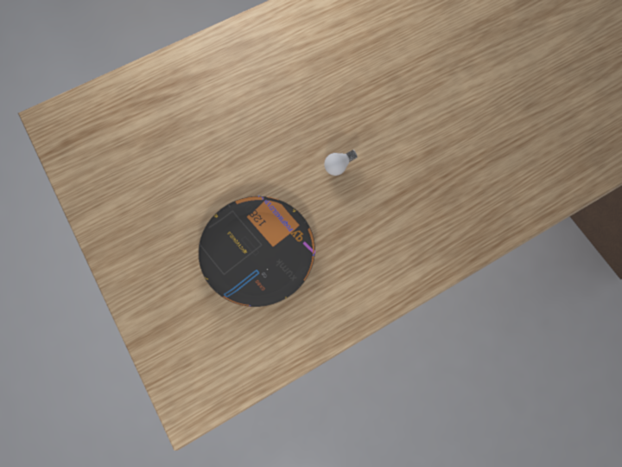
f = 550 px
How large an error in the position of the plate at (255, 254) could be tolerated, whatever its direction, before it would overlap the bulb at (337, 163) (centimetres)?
8.5 cm
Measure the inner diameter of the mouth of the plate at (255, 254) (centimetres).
18.0 cm
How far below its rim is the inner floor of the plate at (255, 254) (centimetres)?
1.6 cm
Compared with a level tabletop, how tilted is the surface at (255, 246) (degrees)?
0°
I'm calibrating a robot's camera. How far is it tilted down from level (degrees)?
69°
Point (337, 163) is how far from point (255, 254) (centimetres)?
19.9 cm
